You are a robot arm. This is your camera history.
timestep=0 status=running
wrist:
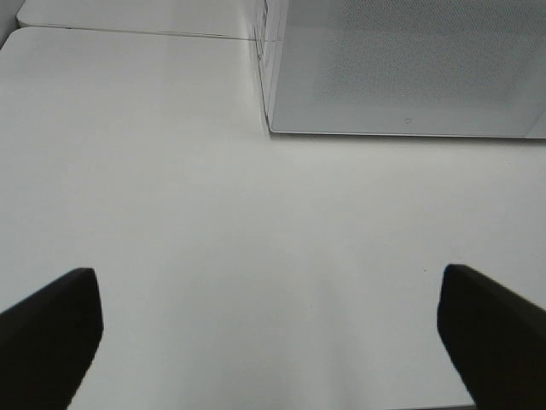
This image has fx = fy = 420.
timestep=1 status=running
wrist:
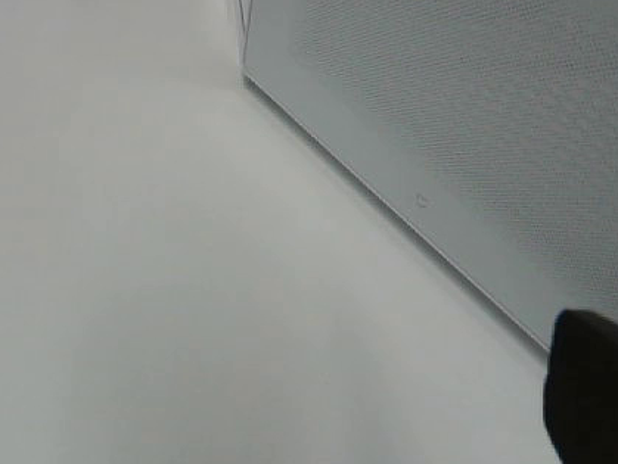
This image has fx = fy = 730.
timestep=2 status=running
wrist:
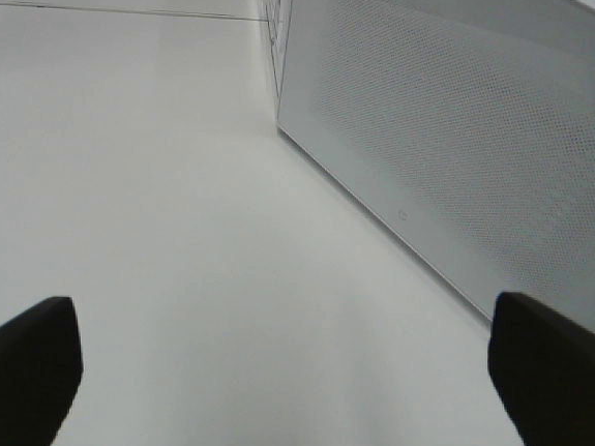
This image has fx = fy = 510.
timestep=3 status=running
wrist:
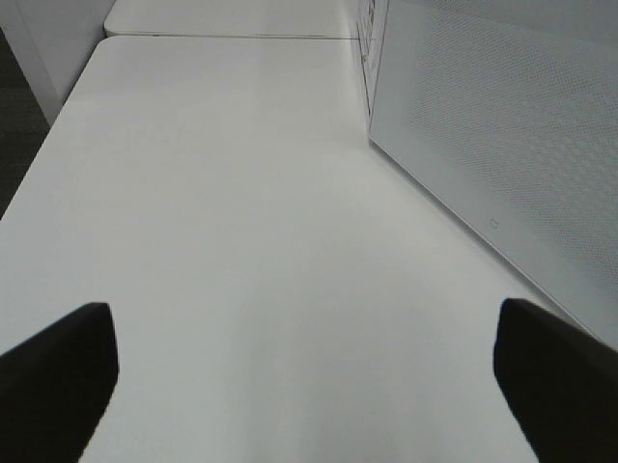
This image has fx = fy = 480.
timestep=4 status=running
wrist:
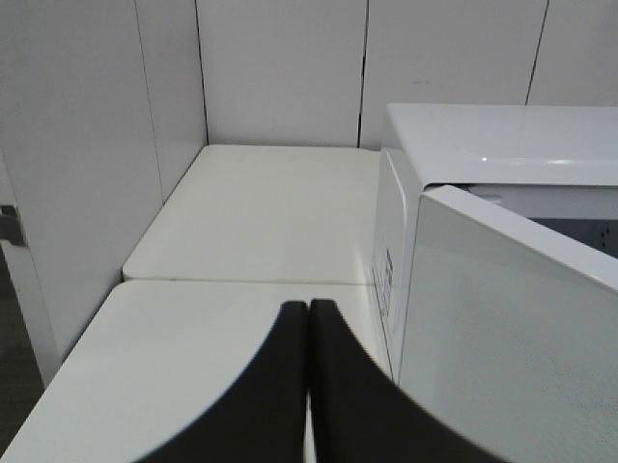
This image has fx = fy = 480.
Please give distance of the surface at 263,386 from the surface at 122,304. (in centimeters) 61.0 cm
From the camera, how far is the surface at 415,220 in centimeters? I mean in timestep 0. 46.5 cm
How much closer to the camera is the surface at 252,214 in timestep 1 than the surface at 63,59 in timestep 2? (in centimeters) 10.7 cm
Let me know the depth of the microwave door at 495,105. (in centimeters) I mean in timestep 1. 36.4 cm
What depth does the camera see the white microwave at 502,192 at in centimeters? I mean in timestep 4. 36.7 cm
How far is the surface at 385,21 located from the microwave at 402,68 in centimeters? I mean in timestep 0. 6.3 cm
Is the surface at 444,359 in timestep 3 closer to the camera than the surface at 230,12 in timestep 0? yes
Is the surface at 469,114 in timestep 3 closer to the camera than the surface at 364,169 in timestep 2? yes
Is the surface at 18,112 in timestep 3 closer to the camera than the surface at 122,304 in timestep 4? no
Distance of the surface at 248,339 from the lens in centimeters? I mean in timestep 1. 40.2 cm
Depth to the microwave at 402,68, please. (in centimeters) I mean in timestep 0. 45.9 cm
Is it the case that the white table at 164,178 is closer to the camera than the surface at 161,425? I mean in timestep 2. no
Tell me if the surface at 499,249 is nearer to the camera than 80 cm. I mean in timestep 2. yes
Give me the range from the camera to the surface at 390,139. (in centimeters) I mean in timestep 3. 49.9 cm
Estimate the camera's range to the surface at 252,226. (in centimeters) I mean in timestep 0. 43.7 cm
